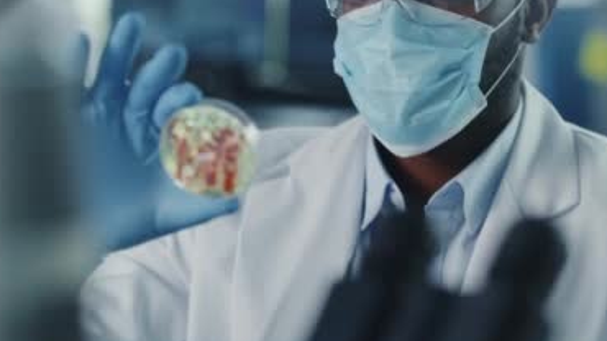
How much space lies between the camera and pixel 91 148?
1.27 meters

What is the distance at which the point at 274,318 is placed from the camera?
4.09ft

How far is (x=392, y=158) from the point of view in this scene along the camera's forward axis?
1338mm

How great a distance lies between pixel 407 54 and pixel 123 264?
0.38 m

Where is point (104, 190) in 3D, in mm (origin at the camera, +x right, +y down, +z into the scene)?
(-213, 22, 1318)

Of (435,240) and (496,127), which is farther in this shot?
(496,127)

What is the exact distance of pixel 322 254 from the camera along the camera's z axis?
1256 mm

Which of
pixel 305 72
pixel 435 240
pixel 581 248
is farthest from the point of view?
pixel 305 72

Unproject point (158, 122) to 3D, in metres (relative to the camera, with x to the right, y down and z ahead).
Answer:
(-0.16, -0.05, 1.31)

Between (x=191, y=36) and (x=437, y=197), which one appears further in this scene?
(x=191, y=36)

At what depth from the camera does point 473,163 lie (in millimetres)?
1294

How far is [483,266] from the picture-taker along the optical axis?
1.14m

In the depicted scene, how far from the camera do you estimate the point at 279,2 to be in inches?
185

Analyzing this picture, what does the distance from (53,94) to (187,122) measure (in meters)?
0.86

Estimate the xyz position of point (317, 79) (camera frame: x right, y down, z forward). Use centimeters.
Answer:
(4, -28, 378)

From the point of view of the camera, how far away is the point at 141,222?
1.34 metres

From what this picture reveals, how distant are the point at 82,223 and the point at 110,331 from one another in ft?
2.02

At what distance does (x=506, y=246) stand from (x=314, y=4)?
147 inches

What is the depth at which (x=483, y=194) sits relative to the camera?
4.12 ft

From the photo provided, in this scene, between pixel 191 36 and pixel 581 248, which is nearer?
pixel 581 248

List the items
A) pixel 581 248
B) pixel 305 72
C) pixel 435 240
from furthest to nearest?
pixel 305 72 → pixel 581 248 → pixel 435 240

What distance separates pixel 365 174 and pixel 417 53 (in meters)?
0.14

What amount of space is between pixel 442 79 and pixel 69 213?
90 cm
